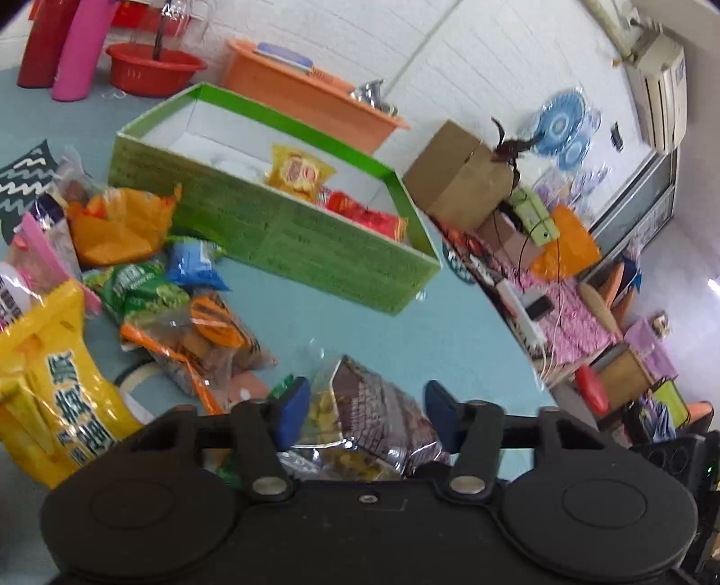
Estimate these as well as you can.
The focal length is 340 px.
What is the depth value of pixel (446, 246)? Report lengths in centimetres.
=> 51.0 cm
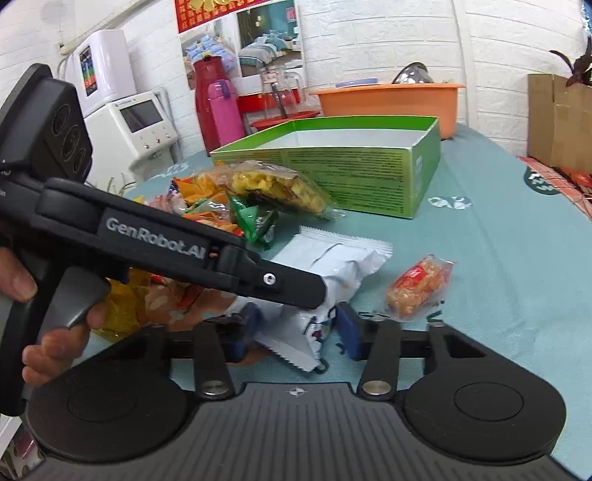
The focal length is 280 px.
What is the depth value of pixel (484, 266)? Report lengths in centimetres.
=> 16.7 cm
